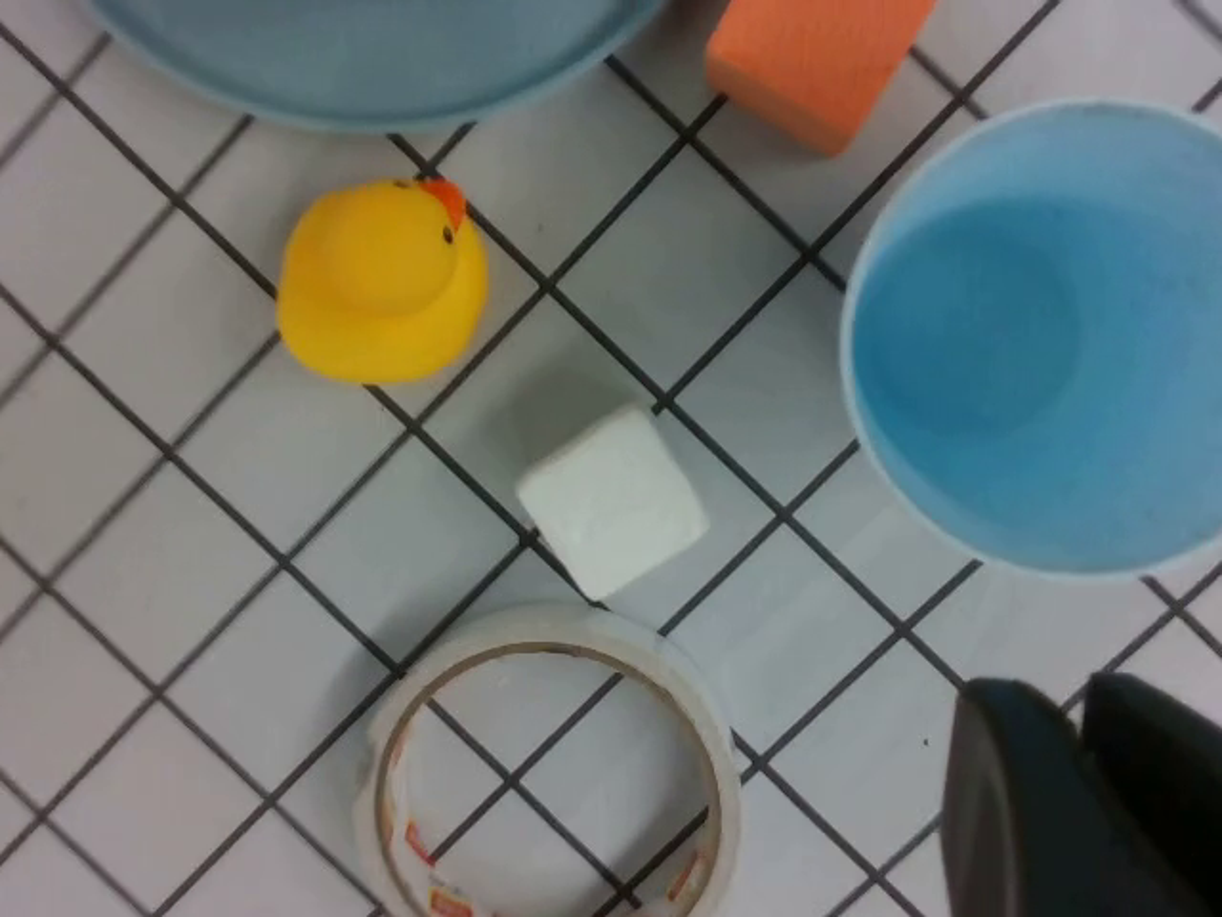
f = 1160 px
[request] How wide does the hand have to open to take the yellow duck near (379,285)?
[reply] 5 cm
[request] depth from camera for the yellow duck near (379,285)
[reply] 26 cm
